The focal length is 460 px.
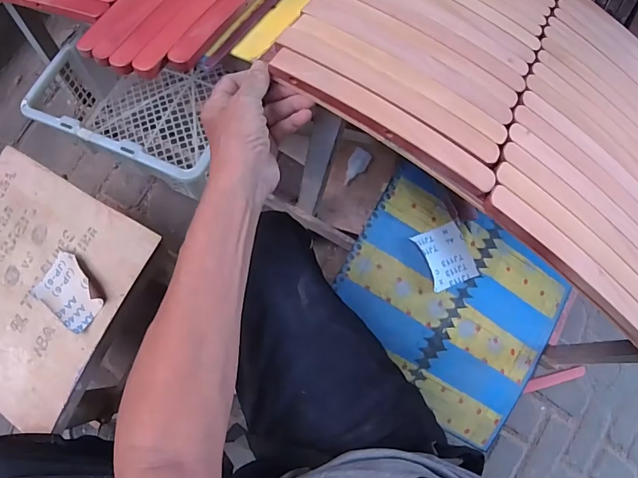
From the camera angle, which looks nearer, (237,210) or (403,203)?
(237,210)

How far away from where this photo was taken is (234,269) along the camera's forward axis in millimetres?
352

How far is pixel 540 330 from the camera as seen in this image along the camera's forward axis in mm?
740

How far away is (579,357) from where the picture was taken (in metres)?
0.669

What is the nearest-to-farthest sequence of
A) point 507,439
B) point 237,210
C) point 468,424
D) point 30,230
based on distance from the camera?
point 237,210 < point 30,230 < point 468,424 < point 507,439

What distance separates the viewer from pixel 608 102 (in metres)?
0.438

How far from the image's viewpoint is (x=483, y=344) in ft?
2.411

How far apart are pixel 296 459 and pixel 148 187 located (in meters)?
0.705

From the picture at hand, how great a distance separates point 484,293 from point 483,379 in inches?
5.86

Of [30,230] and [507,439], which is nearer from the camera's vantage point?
[30,230]

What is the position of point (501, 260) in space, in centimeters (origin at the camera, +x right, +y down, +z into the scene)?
(32.1, 2.8, 76.1)

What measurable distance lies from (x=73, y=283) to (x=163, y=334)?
31.2 cm

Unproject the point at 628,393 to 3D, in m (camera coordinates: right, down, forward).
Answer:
(0.818, 0.357, 0.942)

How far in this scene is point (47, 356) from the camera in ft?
1.693

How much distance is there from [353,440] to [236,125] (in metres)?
0.334

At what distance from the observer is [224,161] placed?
0.359 meters

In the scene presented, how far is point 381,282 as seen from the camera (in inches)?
29.21

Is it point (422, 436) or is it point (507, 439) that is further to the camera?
point (507, 439)

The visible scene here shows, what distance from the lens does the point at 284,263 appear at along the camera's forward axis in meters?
0.447

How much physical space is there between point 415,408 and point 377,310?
0.251m

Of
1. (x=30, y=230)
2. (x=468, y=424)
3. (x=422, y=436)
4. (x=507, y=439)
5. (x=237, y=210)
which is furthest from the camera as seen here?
(x=507, y=439)

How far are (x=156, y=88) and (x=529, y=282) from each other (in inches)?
30.09

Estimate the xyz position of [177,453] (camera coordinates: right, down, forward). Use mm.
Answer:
(-100, 149, 284)
